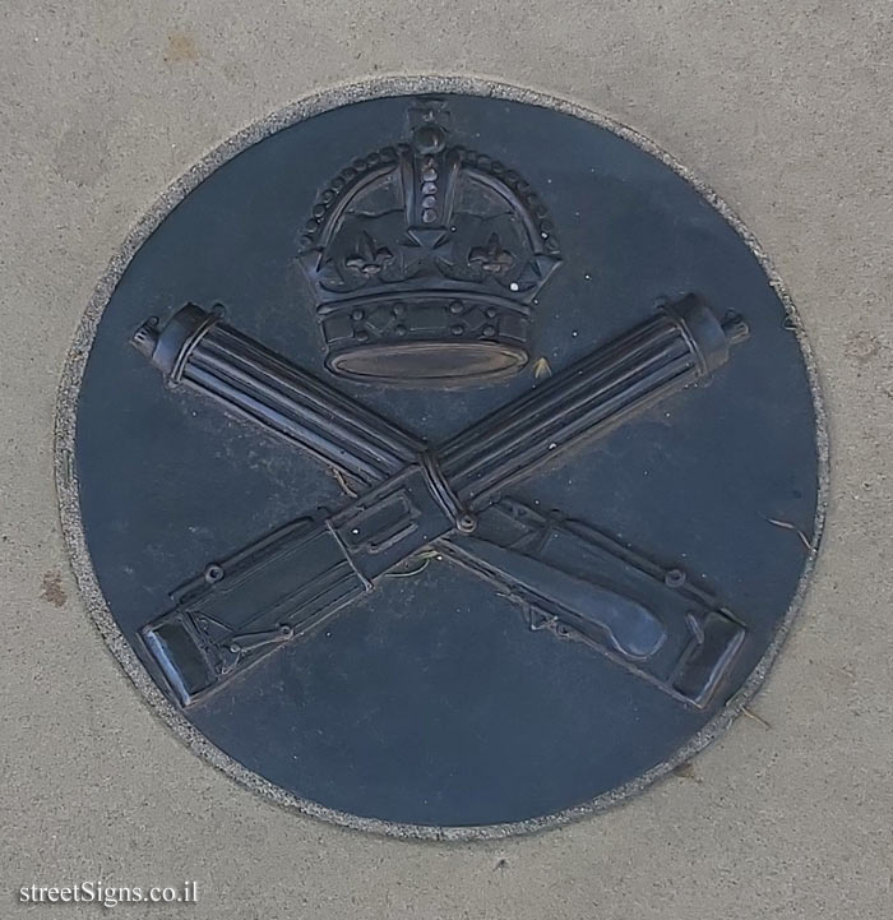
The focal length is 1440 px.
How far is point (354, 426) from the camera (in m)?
0.885
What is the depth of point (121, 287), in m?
0.911
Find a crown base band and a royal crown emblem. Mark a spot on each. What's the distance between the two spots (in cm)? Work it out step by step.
Crown base band: at (429, 364), depth: about 86.2 cm
Royal crown emblem: at (429, 260), depth: about 85.5 cm
Offset across the image: about 6.1 cm
Depth offset = 86.2 - 85.5 = 0.7 cm
Total distance = sqrt(offset across the image^2 + depth offset^2) = sqrt(6.1^2 + 0.7^2) = 6.1 cm
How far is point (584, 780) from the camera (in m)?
0.922
